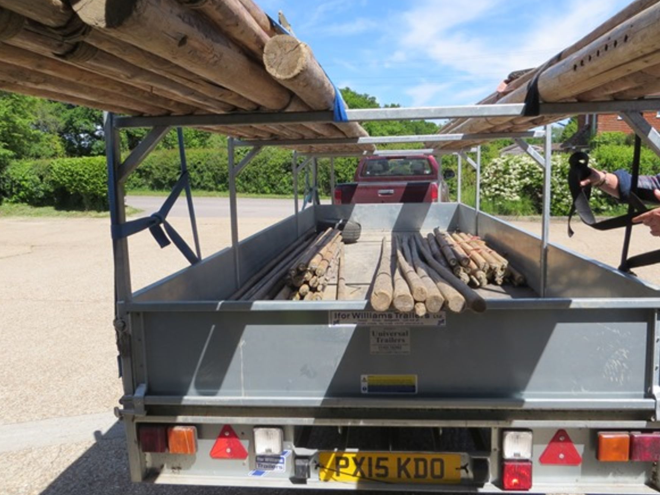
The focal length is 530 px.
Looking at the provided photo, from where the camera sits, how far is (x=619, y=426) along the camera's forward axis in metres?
2.28

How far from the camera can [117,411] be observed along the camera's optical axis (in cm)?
253

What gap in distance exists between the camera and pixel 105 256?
12368mm

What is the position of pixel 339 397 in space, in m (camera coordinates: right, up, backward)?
(0.04, -0.68, -2.40)

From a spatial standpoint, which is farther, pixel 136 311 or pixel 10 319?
pixel 10 319

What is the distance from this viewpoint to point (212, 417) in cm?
247

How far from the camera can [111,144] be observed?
260cm

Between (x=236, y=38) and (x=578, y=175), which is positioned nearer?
(x=236, y=38)

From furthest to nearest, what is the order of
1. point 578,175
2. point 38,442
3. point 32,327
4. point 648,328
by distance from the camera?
point 32,327 → point 38,442 → point 578,175 → point 648,328

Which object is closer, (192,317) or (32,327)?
(192,317)

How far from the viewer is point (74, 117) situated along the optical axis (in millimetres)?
50992

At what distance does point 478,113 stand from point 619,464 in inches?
67.8

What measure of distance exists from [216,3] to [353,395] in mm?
1685

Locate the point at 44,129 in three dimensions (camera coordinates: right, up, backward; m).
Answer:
(-27.00, 11.14, -50.38)

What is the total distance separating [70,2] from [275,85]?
1.09 meters

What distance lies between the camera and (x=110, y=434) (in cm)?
431

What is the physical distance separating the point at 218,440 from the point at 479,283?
262cm

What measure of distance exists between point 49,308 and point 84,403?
149 inches

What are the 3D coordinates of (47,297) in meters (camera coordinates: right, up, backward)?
(-4.60, -0.82, -8.67)

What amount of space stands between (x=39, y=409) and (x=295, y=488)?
330 centimetres

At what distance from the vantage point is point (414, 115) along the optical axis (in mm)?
2782

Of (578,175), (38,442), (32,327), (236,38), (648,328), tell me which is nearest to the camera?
(236,38)

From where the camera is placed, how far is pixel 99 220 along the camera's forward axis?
21830 mm
